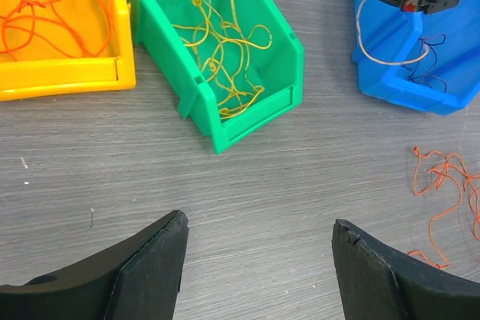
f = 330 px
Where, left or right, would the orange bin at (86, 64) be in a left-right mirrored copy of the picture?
Right
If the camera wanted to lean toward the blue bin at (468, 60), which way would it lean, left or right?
Right
